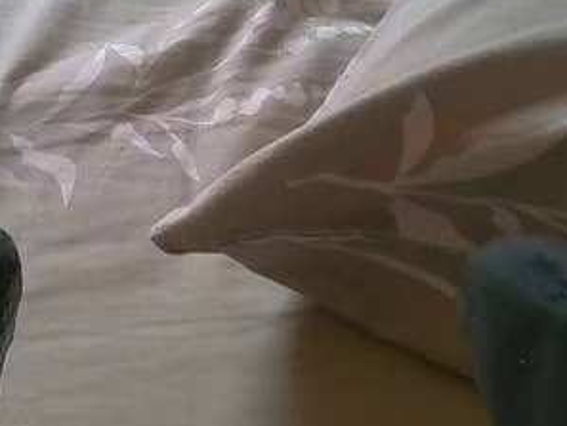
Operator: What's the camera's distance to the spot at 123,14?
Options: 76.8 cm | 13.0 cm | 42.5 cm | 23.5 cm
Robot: 42.5 cm
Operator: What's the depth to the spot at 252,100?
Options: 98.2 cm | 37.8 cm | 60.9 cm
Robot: 37.8 cm
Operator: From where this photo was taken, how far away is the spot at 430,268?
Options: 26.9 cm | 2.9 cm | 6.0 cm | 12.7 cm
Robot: 26.9 cm
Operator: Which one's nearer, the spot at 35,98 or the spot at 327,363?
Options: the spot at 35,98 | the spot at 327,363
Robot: the spot at 327,363
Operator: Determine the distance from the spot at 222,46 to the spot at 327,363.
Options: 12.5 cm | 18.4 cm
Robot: 18.4 cm
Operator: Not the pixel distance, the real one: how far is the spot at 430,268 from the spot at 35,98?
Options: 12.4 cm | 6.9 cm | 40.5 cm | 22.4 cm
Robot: 22.4 cm
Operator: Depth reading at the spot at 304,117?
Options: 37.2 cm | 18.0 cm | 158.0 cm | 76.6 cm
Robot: 37.2 cm
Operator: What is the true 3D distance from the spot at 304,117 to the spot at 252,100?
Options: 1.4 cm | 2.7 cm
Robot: 2.7 cm
